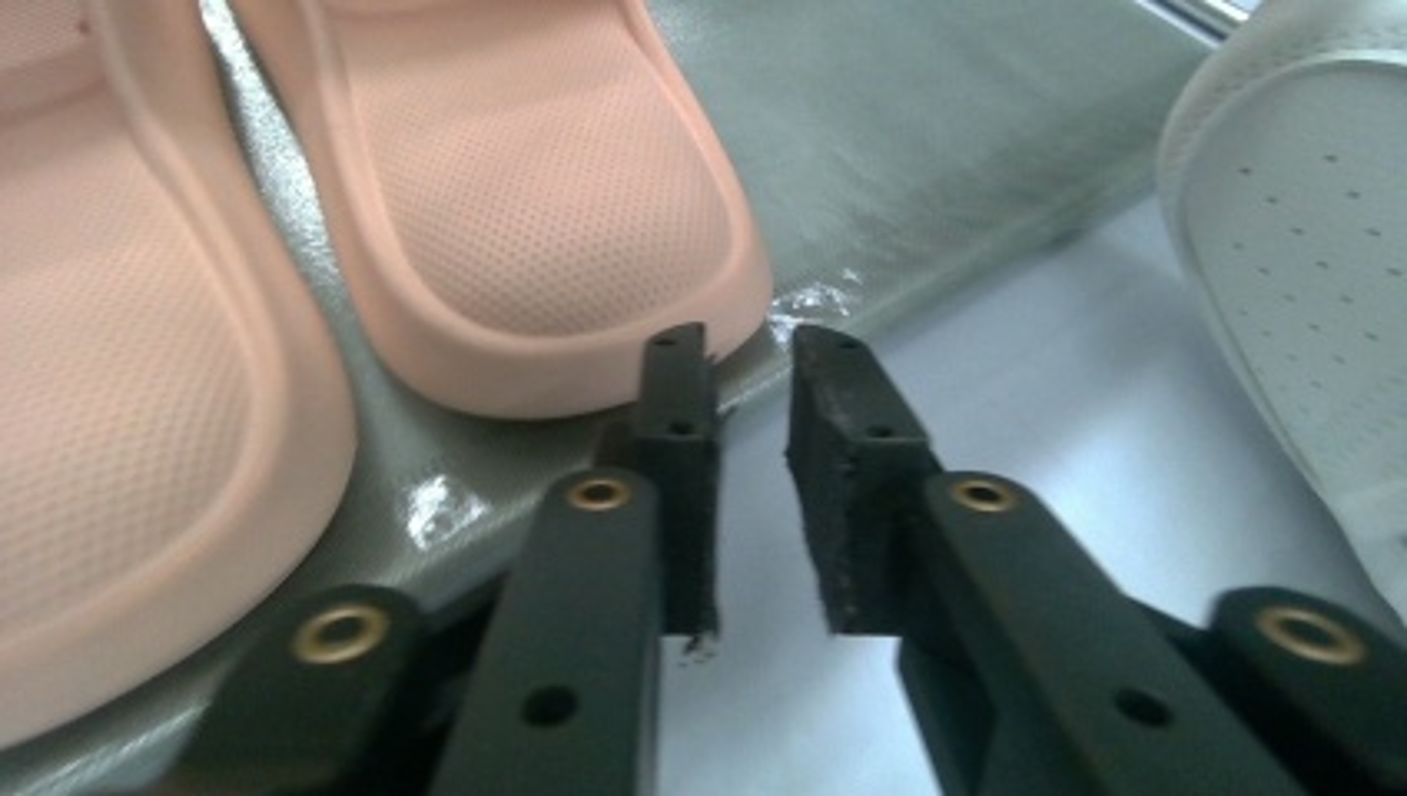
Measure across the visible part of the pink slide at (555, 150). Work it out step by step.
Actual span ≈ 8.6 cm
Edges: (333, 241), (690, 96)
Apparent span = √((690 − 333)² + (241 − 96)²) = 385 px
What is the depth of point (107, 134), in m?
0.144
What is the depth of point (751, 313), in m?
0.149
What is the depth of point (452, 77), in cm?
16.4
